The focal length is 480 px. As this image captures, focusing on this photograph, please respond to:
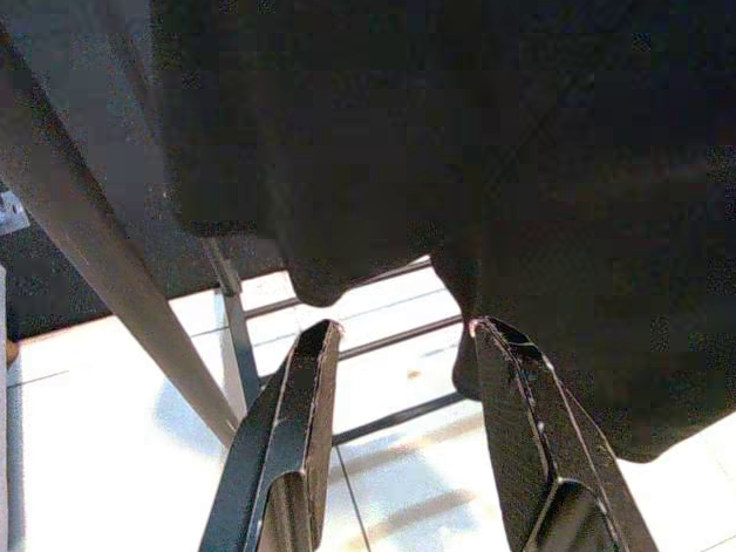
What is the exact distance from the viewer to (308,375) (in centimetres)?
8.5

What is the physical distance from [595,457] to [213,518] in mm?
54

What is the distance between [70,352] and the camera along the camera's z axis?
766 mm

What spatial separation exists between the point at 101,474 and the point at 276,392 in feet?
2.415

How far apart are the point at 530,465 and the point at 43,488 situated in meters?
0.796

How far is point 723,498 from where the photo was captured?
68.6 cm

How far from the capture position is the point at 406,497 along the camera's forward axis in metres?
0.675

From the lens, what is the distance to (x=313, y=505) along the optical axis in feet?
0.246

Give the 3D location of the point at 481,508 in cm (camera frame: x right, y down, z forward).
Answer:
(16.0, 32.8, 67.2)

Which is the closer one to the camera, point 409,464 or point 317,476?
point 317,476

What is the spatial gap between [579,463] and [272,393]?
49 mm

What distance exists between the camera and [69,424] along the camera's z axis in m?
0.707

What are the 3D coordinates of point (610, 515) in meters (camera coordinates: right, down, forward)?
(0.032, 0.032, 0.063)

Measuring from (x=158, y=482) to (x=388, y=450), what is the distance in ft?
1.068

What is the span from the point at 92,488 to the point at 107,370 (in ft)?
0.567

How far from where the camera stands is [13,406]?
0.719 metres

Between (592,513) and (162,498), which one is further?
(162,498)

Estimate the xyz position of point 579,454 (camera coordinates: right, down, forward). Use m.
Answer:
(0.031, 0.026, 0.069)

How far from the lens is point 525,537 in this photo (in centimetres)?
7.6

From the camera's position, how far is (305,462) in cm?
7.0

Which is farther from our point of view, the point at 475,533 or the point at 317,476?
the point at 475,533
